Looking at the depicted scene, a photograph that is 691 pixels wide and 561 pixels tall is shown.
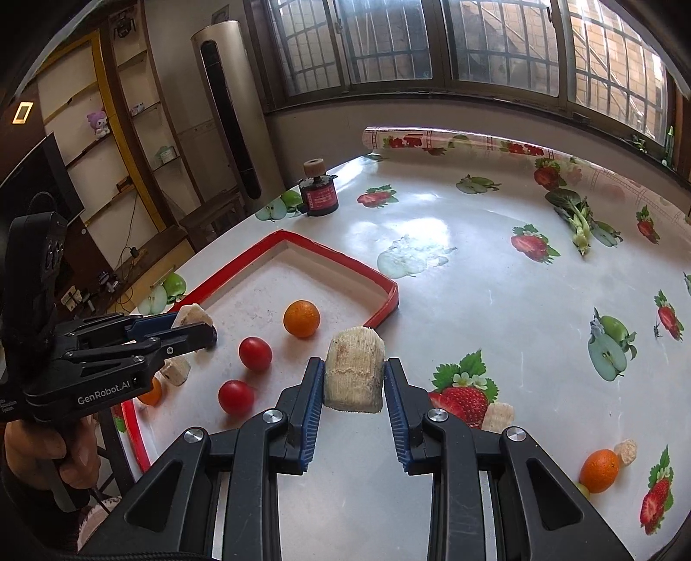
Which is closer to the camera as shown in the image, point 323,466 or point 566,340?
point 323,466

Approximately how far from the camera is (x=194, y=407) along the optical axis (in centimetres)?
21.3

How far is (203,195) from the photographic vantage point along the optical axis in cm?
176.7

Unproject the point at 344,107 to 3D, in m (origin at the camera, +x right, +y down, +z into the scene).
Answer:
(-0.047, -1.165, 1.326)

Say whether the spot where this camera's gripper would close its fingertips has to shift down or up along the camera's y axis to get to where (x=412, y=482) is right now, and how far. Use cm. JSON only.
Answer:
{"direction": "down", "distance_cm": 9.5}

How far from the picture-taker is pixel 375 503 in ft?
0.477

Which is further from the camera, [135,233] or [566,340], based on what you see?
[135,233]

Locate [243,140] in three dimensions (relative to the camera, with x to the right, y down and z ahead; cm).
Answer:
(-76.6, -110.2, 151.6)

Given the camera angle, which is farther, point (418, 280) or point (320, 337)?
point (418, 280)

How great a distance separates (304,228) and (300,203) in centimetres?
5.3

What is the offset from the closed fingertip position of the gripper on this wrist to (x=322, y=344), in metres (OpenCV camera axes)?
(-0.029, 0.008, 0.118)

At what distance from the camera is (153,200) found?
4.782 ft

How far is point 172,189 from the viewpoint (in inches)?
61.00

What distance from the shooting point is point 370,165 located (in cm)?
55.6

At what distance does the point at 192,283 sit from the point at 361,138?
147.9 cm

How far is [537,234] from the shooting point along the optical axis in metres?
0.311

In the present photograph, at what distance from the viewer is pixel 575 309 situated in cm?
21.7

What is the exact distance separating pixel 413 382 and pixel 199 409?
0.203m

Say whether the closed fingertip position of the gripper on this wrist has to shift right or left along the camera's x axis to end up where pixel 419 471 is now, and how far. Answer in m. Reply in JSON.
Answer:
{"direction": "right", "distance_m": 0.018}

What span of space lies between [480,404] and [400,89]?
1592 mm

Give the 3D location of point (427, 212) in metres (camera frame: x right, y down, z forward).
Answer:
(0.116, -0.131, 0.382)

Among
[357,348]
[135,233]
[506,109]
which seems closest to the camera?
[357,348]

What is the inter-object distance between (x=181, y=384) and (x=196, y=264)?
0.206m

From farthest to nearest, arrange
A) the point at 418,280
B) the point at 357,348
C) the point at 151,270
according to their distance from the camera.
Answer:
the point at 151,270, the point at 418,280, the point at 357,348

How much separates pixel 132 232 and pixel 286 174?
137.9 centimetres

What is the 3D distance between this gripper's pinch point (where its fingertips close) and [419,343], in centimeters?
12.0

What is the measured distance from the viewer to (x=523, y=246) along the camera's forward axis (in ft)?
0.977
